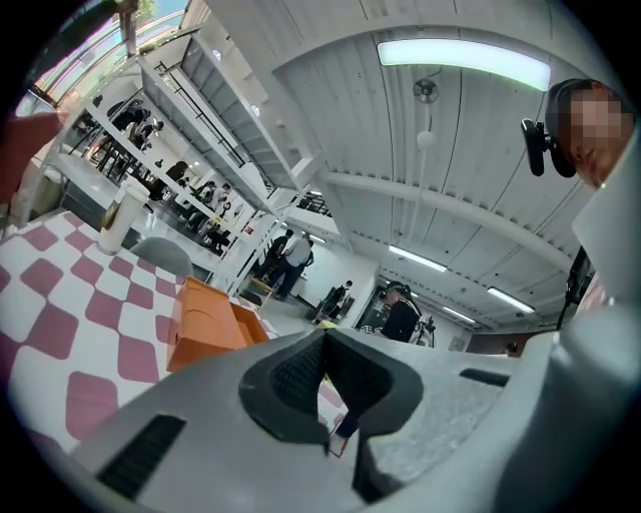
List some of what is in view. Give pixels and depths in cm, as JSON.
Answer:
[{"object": "box", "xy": [205, 336], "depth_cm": 20.5}]

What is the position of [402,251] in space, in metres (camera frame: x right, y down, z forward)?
(1.618, -0.058, 2.879)

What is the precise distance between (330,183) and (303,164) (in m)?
0.818

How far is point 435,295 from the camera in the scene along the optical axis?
460.1 centimetres

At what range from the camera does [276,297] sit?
364.6 centimetres

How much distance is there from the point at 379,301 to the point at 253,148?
20.072 feet

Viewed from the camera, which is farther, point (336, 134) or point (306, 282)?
point (306, 282)

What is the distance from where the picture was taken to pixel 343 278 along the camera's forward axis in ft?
16.472

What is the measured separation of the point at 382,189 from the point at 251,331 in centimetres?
241.8

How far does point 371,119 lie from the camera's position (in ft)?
4.725

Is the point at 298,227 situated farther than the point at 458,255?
Yes

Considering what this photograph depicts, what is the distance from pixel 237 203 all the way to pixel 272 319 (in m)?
3.640

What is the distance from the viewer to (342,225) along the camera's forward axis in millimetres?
3999

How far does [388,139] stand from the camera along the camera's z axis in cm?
156.7

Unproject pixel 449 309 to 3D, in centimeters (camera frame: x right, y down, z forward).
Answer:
(443.2, 190.5, 423.3)

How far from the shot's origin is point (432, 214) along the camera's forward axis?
2.153m

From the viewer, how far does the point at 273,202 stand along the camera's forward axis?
2010 mm

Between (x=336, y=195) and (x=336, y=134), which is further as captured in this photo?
(x=336, y=195)
